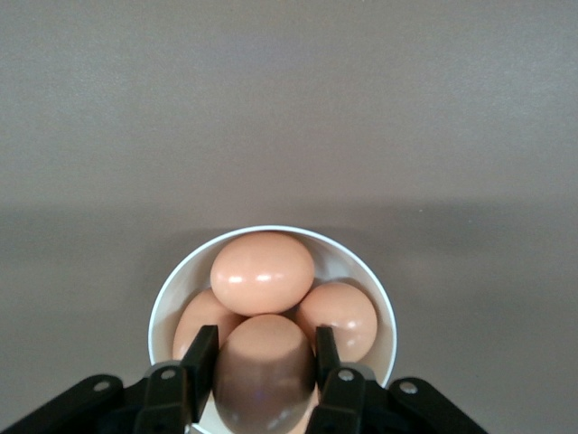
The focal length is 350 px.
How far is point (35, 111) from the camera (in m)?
0.189
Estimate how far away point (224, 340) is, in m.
0.165
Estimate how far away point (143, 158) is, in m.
0.195
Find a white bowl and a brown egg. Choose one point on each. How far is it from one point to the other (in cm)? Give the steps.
White bowl: at (338, 262), depth ~ 18.7 cm
Brown egg: at (264, 271), depth ~ 16.0 cm
Offset across the image ~ 3.8 cm
Depth offset = 18.7 - 16.0 = 2.7 cm
Straight-line distance = sqrt(offset across the image**2 + depth offset**2) = sqrt(3.8**2 + 2.7**2) = 4.7 cm
